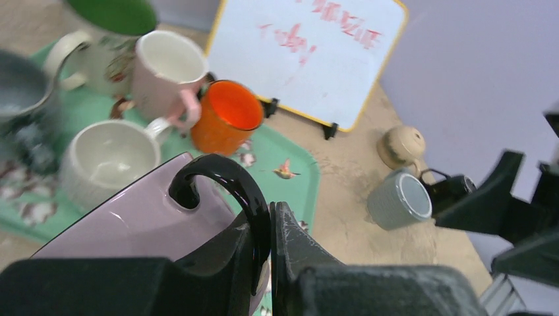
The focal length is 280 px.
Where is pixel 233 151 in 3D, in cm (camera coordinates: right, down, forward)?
(-7.9, -1.4, 44.6)

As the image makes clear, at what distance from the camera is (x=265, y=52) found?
50.9 centimetres

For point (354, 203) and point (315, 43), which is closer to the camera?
point (315, 43)

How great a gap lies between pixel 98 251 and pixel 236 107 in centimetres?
35.6

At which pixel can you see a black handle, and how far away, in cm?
[227,176], 11.1 cm

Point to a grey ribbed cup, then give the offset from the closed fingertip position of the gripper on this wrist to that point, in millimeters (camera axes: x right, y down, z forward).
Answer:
(399, 199), offset (222, 46, 375)

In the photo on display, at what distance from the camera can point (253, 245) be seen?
0.113 m

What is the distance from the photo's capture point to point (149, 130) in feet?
1.043

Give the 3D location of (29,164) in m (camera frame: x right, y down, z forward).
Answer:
(-0.259, 0.004, 0.285)

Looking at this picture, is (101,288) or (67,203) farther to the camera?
(67,203)

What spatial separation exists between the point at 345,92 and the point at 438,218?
1.137 feet

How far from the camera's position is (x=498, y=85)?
70.8 cm

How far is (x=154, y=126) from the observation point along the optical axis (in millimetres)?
322

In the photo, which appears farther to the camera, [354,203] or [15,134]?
[354,203]

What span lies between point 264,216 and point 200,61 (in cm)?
31.2

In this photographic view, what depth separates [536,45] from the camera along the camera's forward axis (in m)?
0.645

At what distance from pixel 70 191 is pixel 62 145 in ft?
0.333

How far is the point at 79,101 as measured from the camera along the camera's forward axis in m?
0.369

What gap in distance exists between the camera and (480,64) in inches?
28.80
